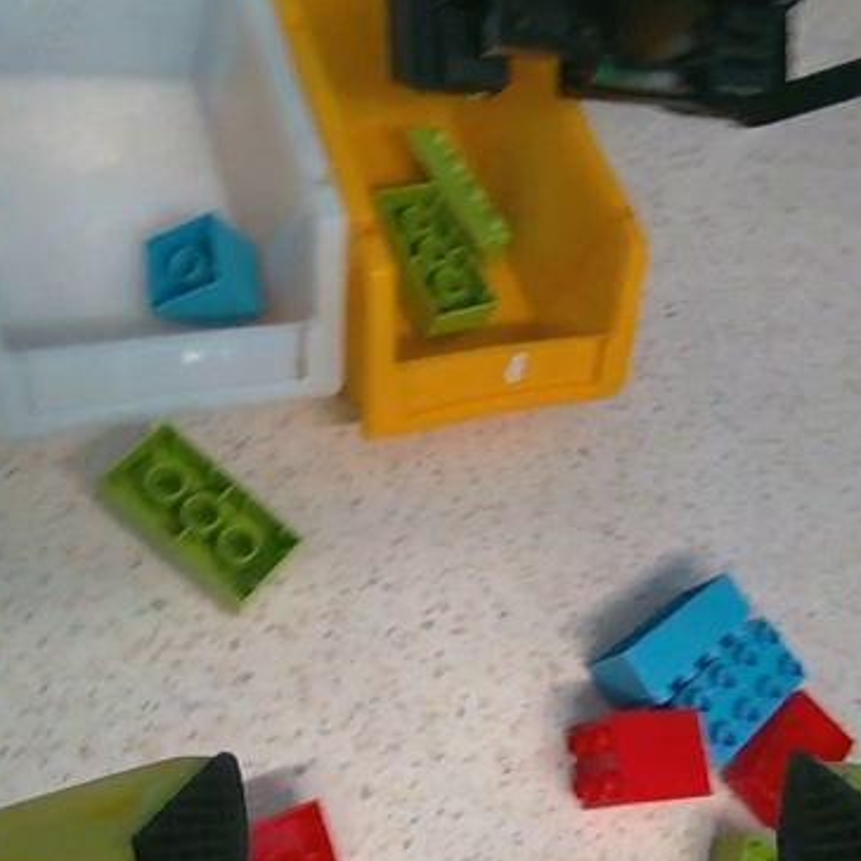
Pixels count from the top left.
1. Which of the lime green square brick at (166, 488) or the red frame-shaped lego at (798, 729) does not have the other one to its left, from the camera's view?
the lime green square brick
2. In a list sorted by increasing x-coordinate, would an object exactly at the image centre come after or before the red frame-shaped lego at (798, 729)?
before
3. If objects were handed over in order from the top of the image to the bottom, which of the lime green square brick at (166, 488) or the red frame-shaped lego at (798, 729) would be handed over last?
the red frame-shaped lego
4. If the lime green square brick at (166, 488) were pushed directly away from the centre of the photo, which way would it move in the image, left or right?
left
